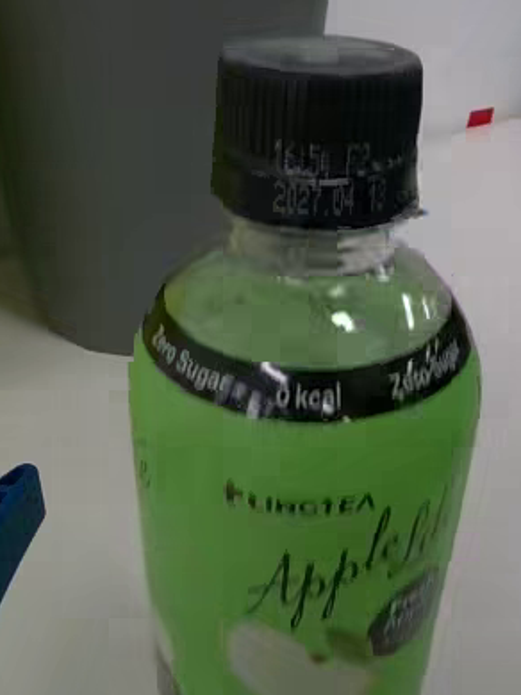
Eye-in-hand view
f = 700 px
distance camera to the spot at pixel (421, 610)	13 cm
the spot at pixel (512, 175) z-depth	65 cm
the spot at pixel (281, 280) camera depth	11 cm
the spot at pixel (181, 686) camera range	15 cm
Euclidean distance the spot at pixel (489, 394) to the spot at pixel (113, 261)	21 cm
